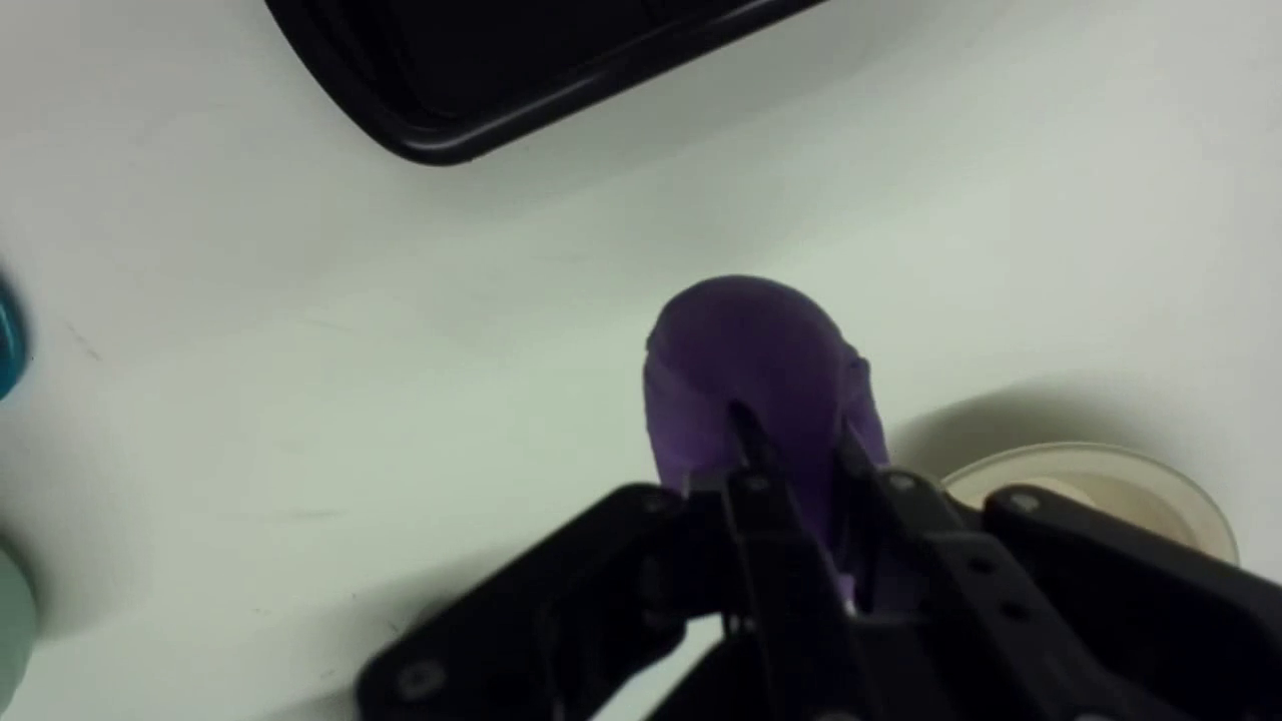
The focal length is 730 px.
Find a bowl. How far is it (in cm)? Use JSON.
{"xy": [1112, 475], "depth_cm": 30.8}
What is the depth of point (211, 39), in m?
0.304
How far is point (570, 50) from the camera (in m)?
0.293
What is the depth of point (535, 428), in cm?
35.7
